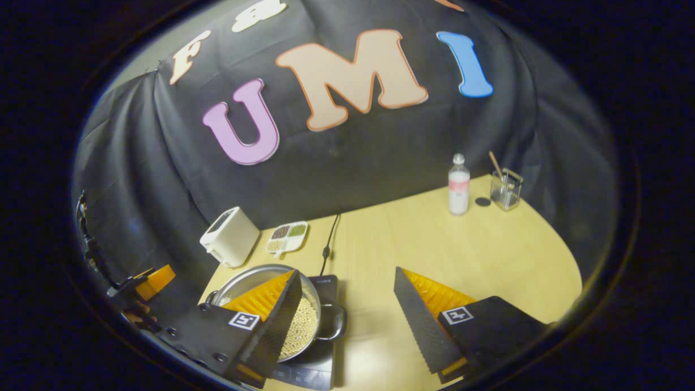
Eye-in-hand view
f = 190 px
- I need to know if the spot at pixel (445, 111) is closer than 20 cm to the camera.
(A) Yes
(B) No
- B
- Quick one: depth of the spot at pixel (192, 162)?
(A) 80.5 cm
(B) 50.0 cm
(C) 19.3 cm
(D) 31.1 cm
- B
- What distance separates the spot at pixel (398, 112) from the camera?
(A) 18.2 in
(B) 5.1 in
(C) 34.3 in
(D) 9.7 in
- A
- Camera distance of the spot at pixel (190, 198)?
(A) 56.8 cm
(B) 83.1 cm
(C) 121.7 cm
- A
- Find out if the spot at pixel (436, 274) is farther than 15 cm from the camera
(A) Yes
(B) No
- A
